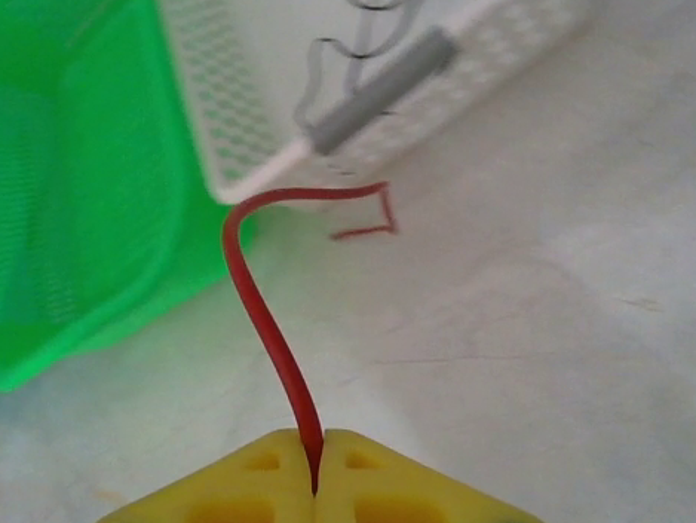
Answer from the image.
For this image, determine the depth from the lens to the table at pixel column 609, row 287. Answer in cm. 27.6
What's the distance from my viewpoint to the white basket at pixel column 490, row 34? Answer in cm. 26.1
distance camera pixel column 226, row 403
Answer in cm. 39.6
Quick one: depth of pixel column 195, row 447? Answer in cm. 40.6
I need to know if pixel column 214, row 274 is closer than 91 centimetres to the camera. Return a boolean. True
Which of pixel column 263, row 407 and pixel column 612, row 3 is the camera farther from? pixel column 263, row 407
